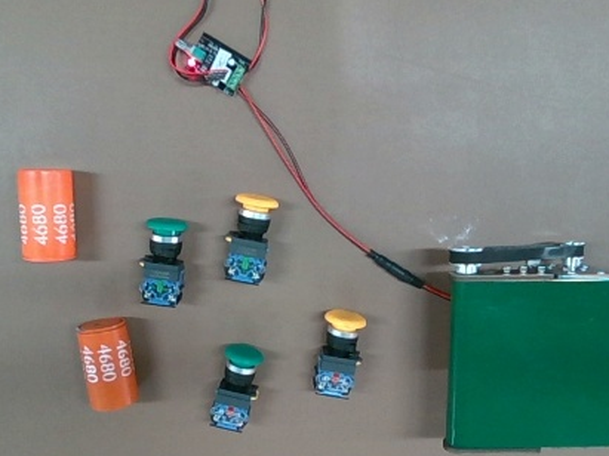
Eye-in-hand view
[request] Measuring horizontal pixel position from the image's left edge, is the yellow button at 343,319 farther from that edge than the green-capped button at 240,354?
[reply] yes
[request] Reading the scene left to right like a line of text, which comes first, the orange cylinder at 46,188 or the yellow button at 343,319?
[reply] the orange cylinder
[request] To drag the orange cylinder at 46,188 away from the green-capped button at 240,354, should I pull it rightward in the picture?
[reply] no
